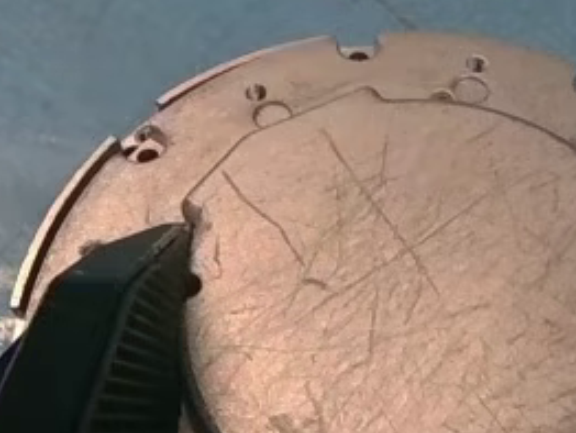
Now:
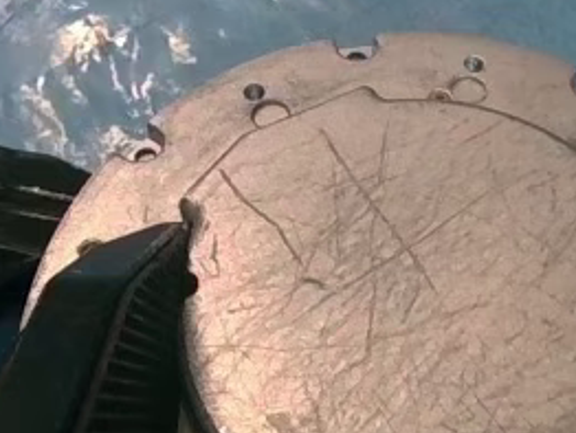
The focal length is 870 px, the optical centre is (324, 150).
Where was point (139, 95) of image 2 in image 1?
out of view
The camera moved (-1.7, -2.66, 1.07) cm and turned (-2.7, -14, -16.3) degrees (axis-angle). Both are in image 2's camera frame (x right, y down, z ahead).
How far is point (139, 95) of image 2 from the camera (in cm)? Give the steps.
Match in image 1: out of view, so can't triangulate
Estimated depth ≈ 18.1 cm
